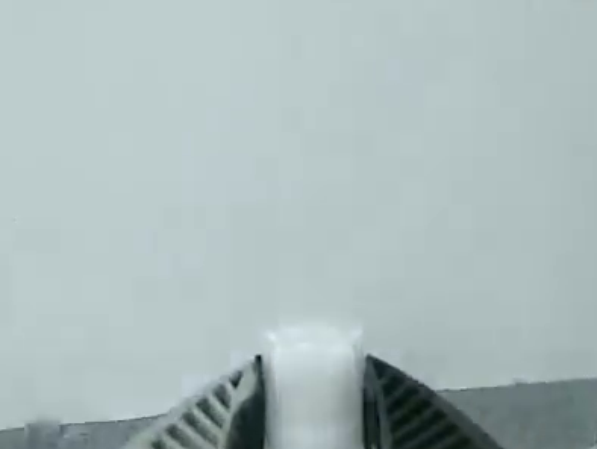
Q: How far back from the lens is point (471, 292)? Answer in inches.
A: 23.6 in, roughly.
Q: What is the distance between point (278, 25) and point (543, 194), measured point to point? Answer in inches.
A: 10.1 in
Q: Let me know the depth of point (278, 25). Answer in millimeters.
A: Estimated at 512 mm.
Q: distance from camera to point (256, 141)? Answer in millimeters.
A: I'd estimate 542 mm.
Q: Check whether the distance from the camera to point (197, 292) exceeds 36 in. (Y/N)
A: N
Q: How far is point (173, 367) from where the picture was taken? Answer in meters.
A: I'd say 0.608 m.
